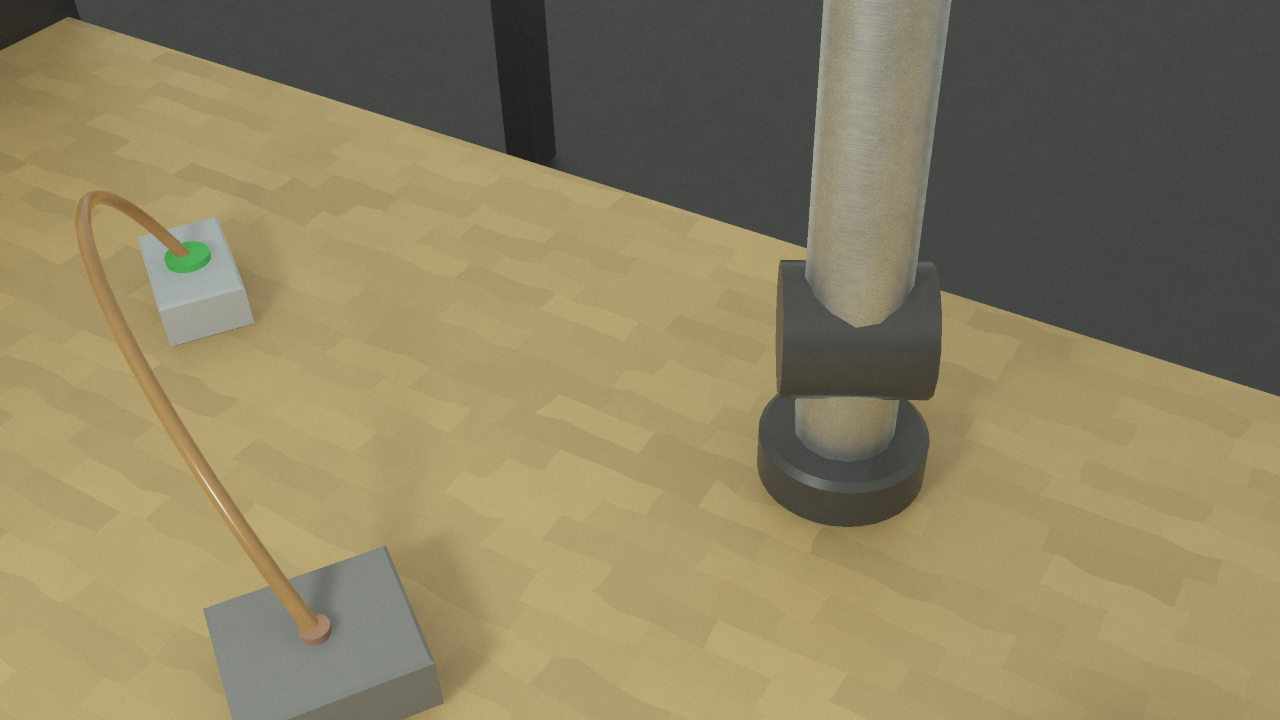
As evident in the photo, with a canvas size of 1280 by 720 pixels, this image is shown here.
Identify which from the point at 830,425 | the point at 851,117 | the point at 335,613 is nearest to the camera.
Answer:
the point at 851,117

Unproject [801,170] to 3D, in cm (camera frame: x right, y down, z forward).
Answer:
(29.9, -35.0, 240.7)

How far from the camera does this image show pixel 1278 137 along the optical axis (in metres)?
2.452

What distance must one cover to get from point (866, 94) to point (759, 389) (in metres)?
0.275

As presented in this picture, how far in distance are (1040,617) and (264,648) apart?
0.393 metres

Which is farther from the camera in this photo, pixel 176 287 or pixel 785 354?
pixel 176 287

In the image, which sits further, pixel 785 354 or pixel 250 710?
pixel 785 354

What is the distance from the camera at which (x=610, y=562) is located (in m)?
0.713

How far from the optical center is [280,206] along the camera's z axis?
0.987 m

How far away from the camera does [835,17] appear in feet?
1.871

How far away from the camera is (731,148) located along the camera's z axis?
8.106 ft

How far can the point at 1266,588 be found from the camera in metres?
0.688

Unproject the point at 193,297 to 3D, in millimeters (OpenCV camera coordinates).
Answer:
(-291, -41, 848)

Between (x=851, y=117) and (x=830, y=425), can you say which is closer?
(x=851, y=117)

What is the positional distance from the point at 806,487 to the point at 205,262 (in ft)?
1.434

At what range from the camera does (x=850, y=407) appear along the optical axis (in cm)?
69.2

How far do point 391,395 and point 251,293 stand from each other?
0.157m

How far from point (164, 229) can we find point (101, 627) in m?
0.290

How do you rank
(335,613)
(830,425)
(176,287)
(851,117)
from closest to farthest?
(851,117) < (335,613) < (830,425) < (176,287)

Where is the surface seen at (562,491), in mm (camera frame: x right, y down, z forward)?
(-45, 76, 754)

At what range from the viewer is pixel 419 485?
76.1 centimetres

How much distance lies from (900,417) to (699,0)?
2.369m

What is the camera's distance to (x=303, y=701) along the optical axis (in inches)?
23.84
